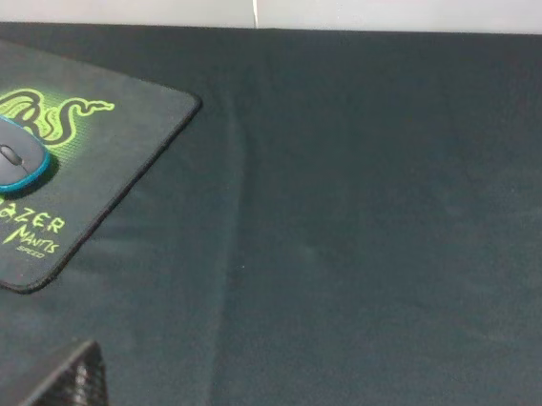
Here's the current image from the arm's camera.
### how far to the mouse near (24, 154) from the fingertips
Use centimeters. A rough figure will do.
The Euclidean distance from the gripper fingertips to the mouse near (24, 154) is 44 cm.

